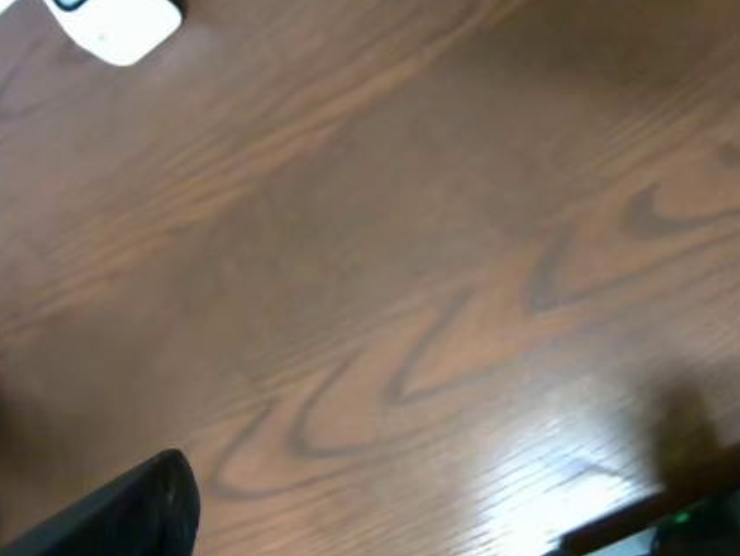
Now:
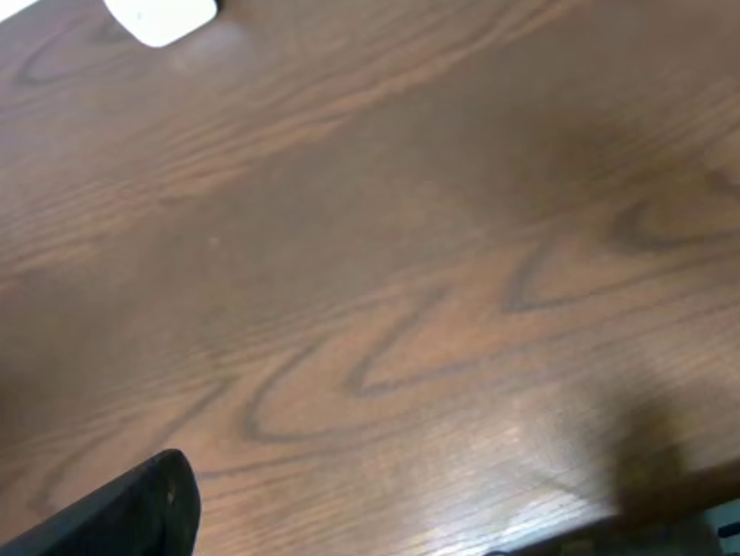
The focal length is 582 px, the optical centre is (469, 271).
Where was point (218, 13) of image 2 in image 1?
[184, 20]
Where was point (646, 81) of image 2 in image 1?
[645, 51]
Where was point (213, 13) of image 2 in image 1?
[178, 22]
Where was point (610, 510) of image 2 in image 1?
[654, 488]
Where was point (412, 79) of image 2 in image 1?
[400, 74]
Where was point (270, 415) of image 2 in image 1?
[318, 432]
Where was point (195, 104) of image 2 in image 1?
[180, 124]
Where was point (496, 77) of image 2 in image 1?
[487, 63]
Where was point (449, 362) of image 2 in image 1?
[482, 364]
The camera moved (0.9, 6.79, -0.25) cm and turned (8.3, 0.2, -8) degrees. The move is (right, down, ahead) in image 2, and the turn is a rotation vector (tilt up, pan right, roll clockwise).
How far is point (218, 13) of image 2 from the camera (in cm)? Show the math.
In image 1: (184, 20)
Lens distortion: small
Without the rotation = (184, 20) rotated by (-8.3, -0.2, 8) degrees = (227, 80)
Shift in y = 80 - 13 = 67 px
Pixels from centre = 80 - 271 = -191 px
Depth = (focal length · move down - pixels from centre · move ahead) / shift = (582 · 6.79 - (-191) · (-0.25)) / 67 = (3951.78 - 47.75) / 67 = 3904.03 / 67 = 58.3 cm
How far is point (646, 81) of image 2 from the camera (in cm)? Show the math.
In image 1: (645, 51)
Lens distortion: small
Without the rotation = (645, 51) rotated by (-8.3, -0.2, 8) degrees = (658, 168)
Shift in y = 168 - 81 = 87 px
Pixels from centre = 168 - 271 = -103 px
Depth = (focal length · move down - pixels from centre · move ahead) / shift = (582 · 6.79 - (-103) · (-0.25)) / 87 = (3951.78 - 25.75) / 87 = 3926.03 / 87 = 45.1 cm
